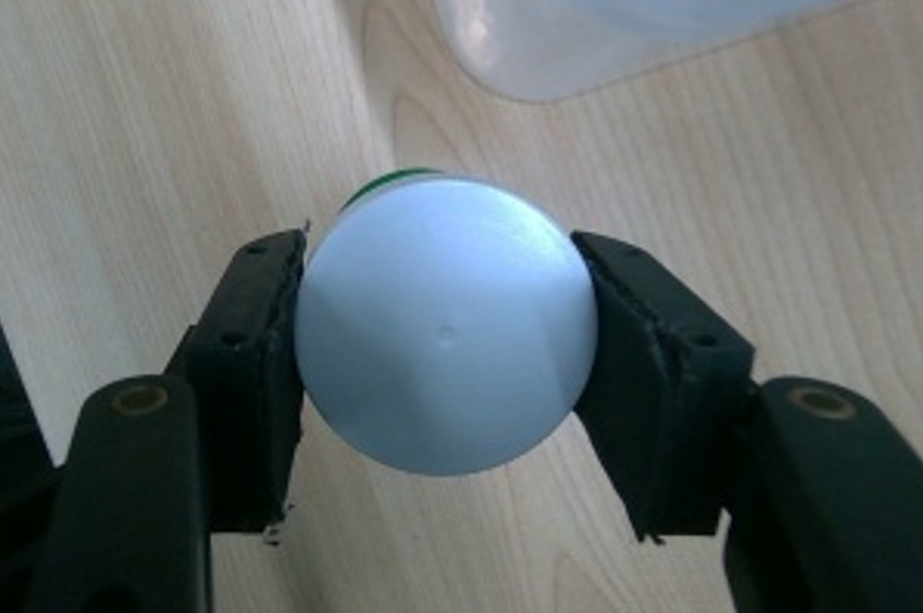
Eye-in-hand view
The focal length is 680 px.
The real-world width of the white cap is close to 1.5 inches.
